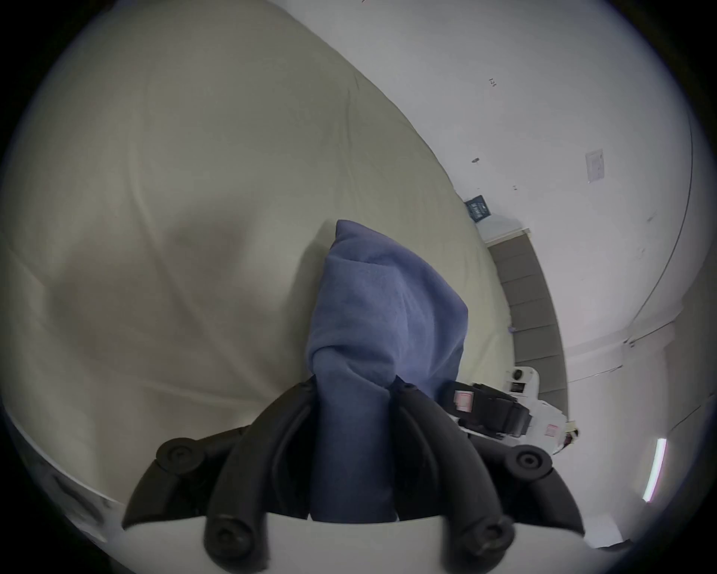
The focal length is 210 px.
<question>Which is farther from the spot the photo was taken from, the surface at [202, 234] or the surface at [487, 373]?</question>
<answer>The surface at [487, 373].</answer>
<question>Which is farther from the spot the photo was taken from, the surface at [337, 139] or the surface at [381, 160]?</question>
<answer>The surface at [381, 160].</answer>
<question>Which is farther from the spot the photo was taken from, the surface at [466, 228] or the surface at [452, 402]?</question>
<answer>The surface at [466, 228].</answer>
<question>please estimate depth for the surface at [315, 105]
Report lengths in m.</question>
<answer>Roughly 0.216 metres.</answer>
